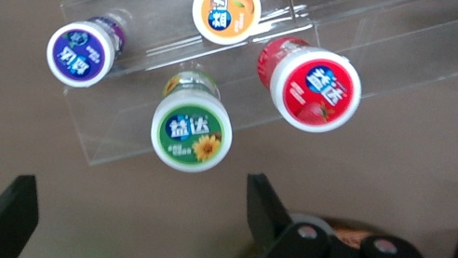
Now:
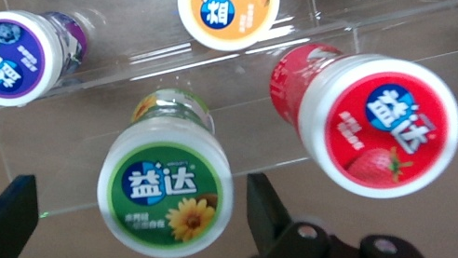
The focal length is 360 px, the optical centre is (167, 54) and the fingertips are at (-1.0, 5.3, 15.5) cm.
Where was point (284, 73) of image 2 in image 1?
[265, 58]
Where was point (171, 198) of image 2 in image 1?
[195, 136]
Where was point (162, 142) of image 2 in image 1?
[187, 103]
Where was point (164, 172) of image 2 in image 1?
[190, 121]
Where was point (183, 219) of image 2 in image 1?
[202, 148]
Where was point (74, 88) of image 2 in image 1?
[120, 73]
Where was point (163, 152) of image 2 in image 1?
[188, 109]
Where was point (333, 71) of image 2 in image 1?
[287, 59]
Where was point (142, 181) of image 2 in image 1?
[177, 127]
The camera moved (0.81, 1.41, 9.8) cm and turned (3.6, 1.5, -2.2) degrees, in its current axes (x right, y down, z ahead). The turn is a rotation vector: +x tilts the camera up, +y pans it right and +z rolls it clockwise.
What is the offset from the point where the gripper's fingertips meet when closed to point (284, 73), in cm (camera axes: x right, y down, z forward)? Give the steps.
In image 1: (265, 58)
Lens distortion: small
Corrected for the turn = (265, 58) rotated by (-3.6, -1.5, 2.2) degrees = (255, 84)
Parallax in x = 255 − 284 = -29 px
Pixels from centre = 255 − 167 = 88 px
Depth = (focal length × move right − pixels from centre × move ahead) ÷ parallax = (360 × 0.81 − 88 × 9.8) ÷ (-29) = (291.6 − 862.4) ÷ (-29) = -570.8 ÷ (-29) = 19.7 cm
Right of the camera = (x − centre x) × depth ÷ focal length = (284 − 167) × 19.7 ÷ 360 = 6.4 cm
Down from the camera = (y − centre y) × depth ÷ focal length = (73 − 54) × 19.7 ÷ 360 = 1.0 cm
From the fingertips = (right, down, depth) − fingertips = (6.4, 1.0, 19.7) − (-1.0, 5.3, 15.5) = (7.4, -4.3, 4.2) cm
Is that point where the fingertips would close? no
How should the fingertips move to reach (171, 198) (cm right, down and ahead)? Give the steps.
In image 1: (195, 136)
Lens distortion: small
Corrected for the turn = (195, 136) rotated by (-3.6, -1.5, 2.2) degrees = (182, 161)
Parallax in y = 161 − 198 = -37 px
Pixels from centre = 161 − 54 = 107 px
Depth = (focal length × move down − pixels from centre × move ahead) ÷ parallax = (360 × 1.41 − 107 × 9.8) ÷ (-37) = (507.6 − 1048.6) ÷ (-37) = -541 ÷ (-37) = 14.6 cm
Right of the camera = (x − centre x) × depth ÷ focal length = (171 − 167) × 14.6 ÷ 360 = 0.2 cm
Down from the camera = (y − centre y) × depth ÷ focal length = (198 − 54) × 14.6 ÷ 360 = 5.8 cm
From the fingertips = (right, down, depth) − fingertips = (0.2, 5.8, 14.6) − (-1.0, 5.3, 15.5) = (1.2, 0.5, -0.9) cm
Is that point where the fingertips would close? yes
